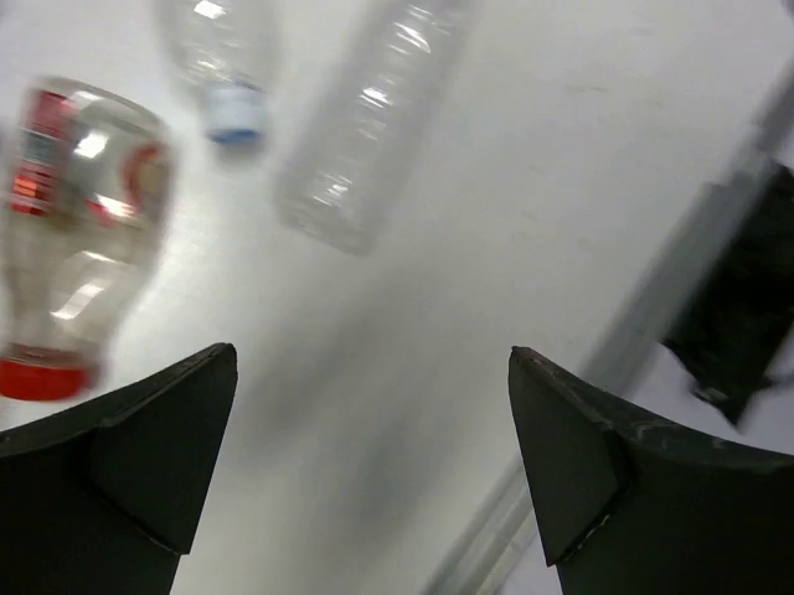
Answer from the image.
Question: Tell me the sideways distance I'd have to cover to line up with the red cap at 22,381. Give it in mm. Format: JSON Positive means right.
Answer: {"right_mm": -161}

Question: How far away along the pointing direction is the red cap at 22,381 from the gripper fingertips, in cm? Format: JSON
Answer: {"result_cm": 2.8}

